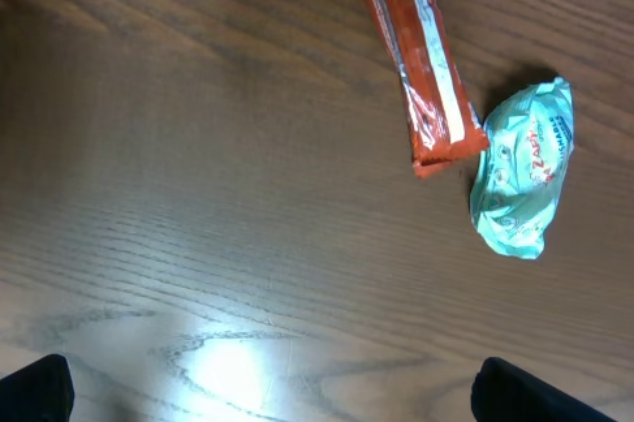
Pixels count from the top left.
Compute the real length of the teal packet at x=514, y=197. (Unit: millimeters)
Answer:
~117 mm
